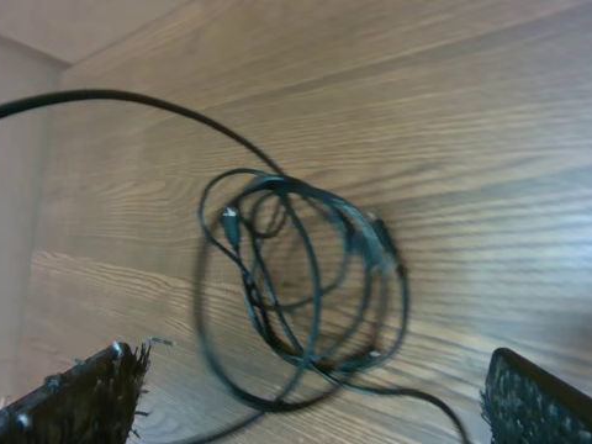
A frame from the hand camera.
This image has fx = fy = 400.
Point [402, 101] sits 32.2 centimeters from the camera.
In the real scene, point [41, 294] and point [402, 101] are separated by 77.5 centimeters, point to point.
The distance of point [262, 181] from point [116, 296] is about 32.2 centimeters.
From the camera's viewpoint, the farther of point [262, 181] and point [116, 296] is point [116, 296].
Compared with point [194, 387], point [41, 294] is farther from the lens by 33.7 centimeters.
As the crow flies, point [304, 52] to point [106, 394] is 38.4 centimeters.
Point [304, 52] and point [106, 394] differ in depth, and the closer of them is point [106, 394].
